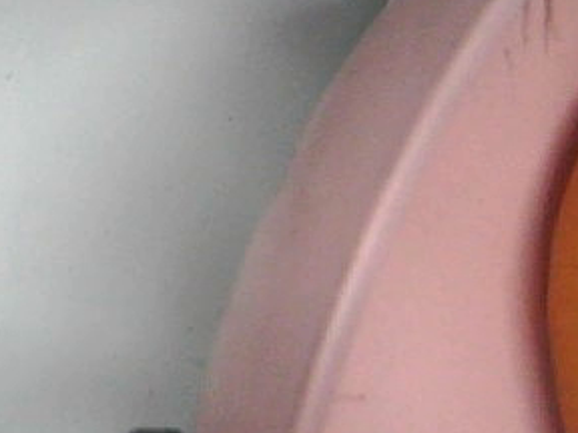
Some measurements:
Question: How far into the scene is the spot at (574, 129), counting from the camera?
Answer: Depth: 6.0in.

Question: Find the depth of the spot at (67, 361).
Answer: I'd say 7.9in.

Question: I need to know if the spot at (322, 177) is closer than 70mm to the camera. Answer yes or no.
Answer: no

